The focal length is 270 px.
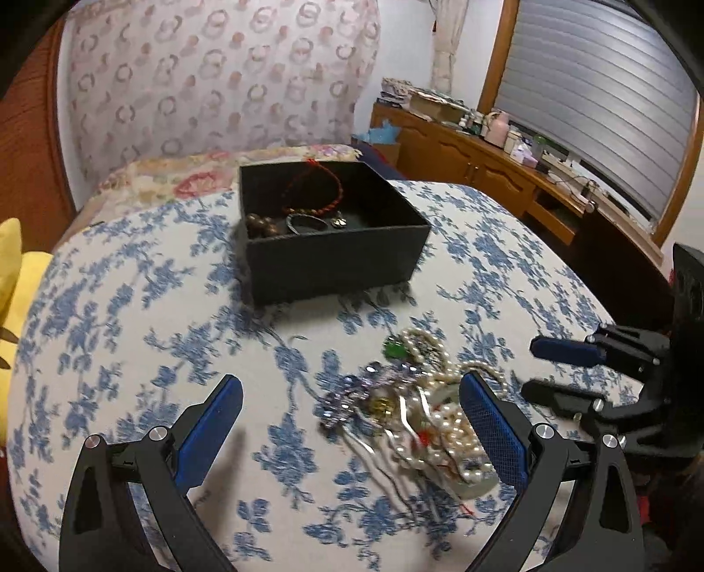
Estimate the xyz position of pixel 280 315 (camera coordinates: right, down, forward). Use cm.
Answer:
(-4.9, 1.1, 18.0)

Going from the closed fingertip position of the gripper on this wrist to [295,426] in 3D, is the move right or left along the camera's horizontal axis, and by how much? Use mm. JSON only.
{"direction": "left", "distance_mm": 30}

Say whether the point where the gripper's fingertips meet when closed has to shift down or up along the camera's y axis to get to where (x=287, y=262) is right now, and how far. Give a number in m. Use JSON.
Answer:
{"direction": "up", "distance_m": 0.057}

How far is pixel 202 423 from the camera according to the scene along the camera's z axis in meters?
0.074

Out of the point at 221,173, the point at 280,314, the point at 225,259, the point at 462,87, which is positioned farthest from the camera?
the point at 462,87

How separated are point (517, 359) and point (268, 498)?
201 millimetres

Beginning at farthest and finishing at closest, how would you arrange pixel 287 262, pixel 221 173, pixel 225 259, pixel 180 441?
pixel 221 173, pixel 225 259, pixel 287 262, pixel 180 441

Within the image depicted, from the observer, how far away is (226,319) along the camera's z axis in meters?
0.170

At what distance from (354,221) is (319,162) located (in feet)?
0.233

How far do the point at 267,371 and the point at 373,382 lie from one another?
0.206ft

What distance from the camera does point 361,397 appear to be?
0.141 meters

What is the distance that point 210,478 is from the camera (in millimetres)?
102

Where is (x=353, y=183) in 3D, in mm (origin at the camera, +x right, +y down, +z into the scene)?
(2, -122, 265)

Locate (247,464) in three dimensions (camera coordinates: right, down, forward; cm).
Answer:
(-5.3, 8.4, 11.2)

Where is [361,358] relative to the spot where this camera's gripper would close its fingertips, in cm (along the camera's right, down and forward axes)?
(0.6, 0.2, 3.8)

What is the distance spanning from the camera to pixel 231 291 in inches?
7.37

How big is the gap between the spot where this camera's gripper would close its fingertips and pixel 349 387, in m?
0.025

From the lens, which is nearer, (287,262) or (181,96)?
(287,262)

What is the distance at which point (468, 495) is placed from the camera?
0.367 feet

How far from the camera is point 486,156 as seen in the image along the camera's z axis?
119.4 cm

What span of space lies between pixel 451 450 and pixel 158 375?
174 millimetres

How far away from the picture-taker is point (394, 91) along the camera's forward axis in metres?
1.675

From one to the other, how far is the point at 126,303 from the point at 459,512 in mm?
268

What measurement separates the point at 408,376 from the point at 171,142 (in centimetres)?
210.4

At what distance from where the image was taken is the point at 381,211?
0.244 meters

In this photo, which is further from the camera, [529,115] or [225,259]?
[529,115]

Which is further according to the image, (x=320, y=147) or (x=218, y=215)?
(x=320, y=147)
